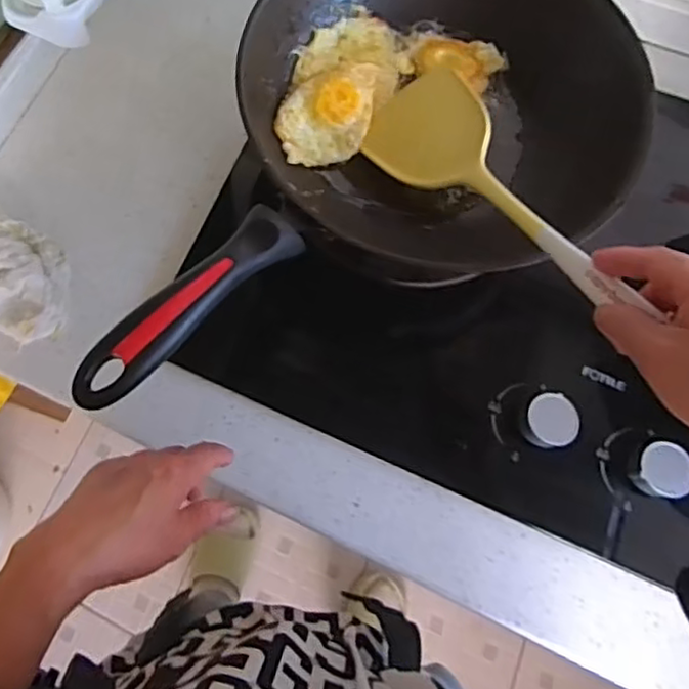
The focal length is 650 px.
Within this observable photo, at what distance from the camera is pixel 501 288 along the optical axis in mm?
746

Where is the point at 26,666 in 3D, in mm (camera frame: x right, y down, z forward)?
(-171, 164, 357)

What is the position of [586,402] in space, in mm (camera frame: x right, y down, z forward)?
(245, 47, 748)

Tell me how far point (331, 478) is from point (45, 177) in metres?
0.393

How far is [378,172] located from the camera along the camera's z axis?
0.538m

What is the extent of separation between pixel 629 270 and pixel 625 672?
0.330 meters

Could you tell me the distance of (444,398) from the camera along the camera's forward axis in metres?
0.798

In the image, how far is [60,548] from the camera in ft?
1.198

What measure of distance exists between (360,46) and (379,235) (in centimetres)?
17.3

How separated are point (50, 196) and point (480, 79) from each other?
420mm

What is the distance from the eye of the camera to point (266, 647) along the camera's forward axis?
353 mm

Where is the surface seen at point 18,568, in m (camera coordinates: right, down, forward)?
(-0.178, 0.116, 0.356)

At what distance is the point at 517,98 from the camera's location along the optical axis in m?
0.561

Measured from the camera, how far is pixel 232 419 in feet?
1.844

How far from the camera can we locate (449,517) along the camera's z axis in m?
0.570

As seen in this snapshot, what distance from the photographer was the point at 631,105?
0.500 meters
